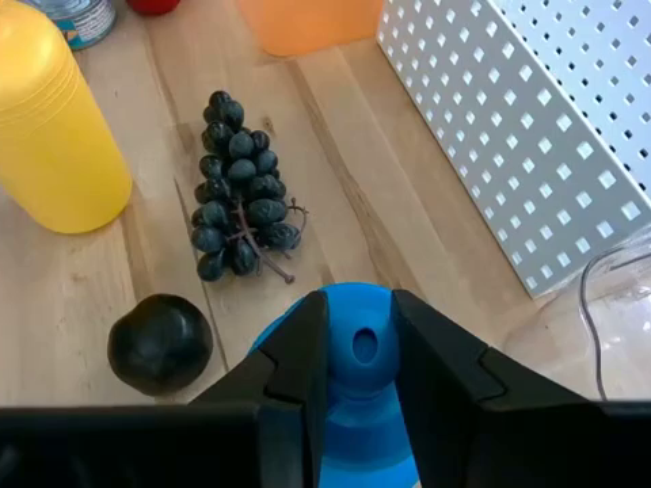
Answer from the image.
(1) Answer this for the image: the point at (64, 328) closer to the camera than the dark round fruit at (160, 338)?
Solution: No.
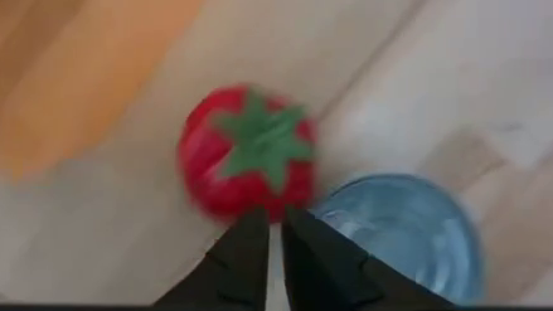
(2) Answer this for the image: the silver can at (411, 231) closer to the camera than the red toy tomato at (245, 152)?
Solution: No.
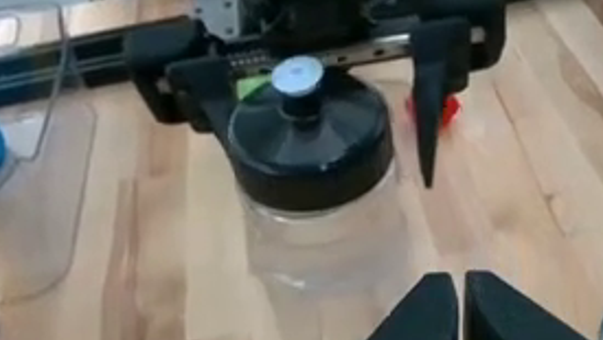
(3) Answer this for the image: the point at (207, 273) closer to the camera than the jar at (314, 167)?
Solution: No.
